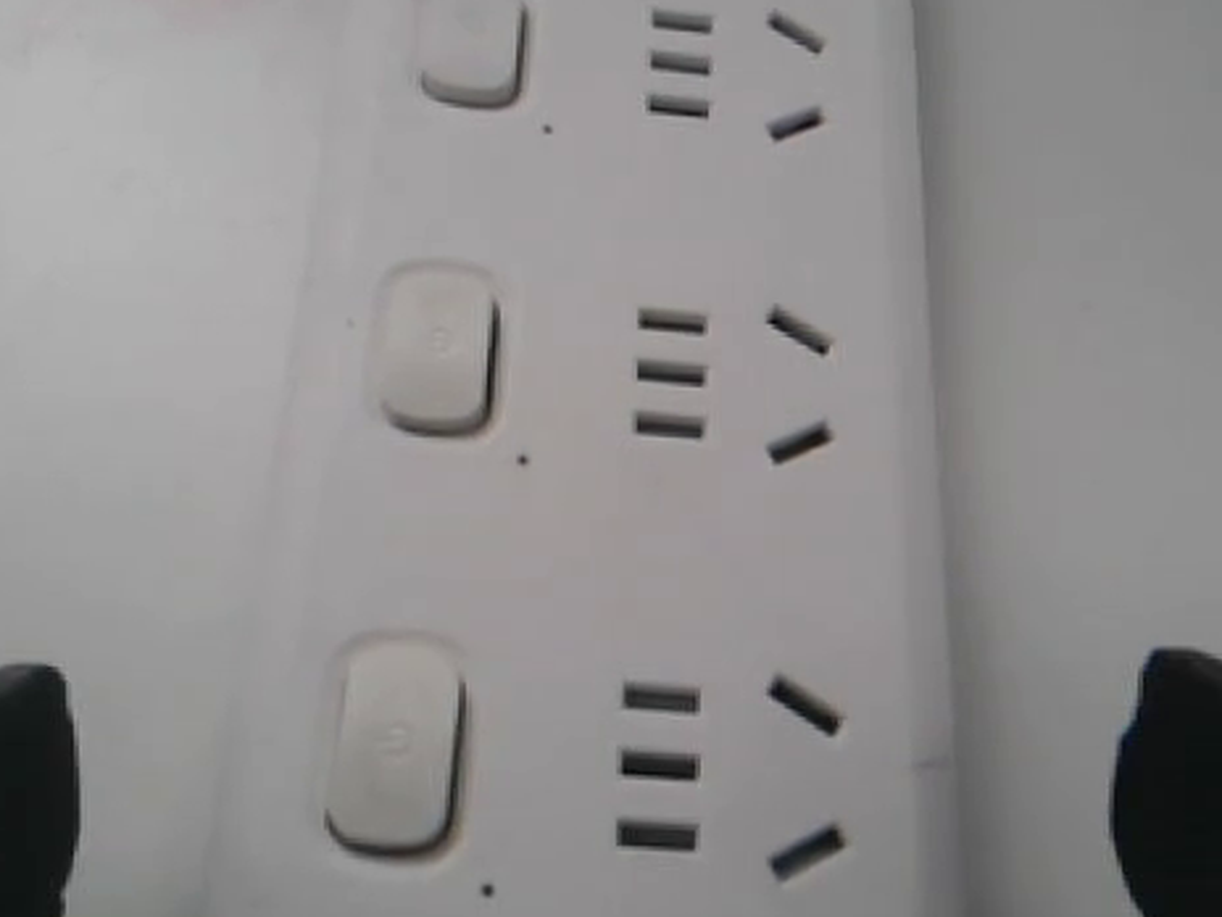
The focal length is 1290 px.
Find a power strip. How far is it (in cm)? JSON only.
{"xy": [585, 862], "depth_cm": 11.7}
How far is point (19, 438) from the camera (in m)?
0.158
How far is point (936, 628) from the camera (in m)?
0.131
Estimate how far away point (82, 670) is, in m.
0.149
